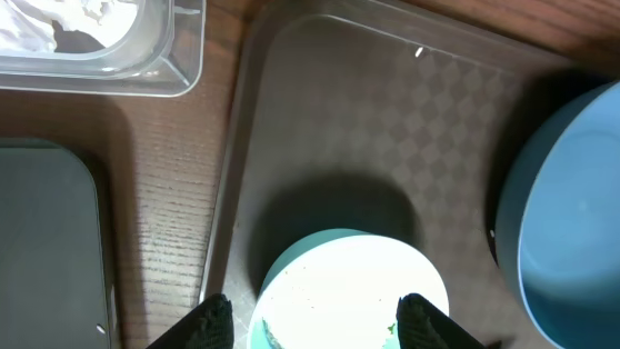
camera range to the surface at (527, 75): 10 inches
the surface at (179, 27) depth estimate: 8 inches
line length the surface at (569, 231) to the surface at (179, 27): 12 inches
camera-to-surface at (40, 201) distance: 8 inches
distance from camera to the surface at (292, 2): 8 inches
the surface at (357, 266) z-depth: 9 inches
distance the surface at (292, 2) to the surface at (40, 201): 7 inches
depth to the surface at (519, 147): 10 inches
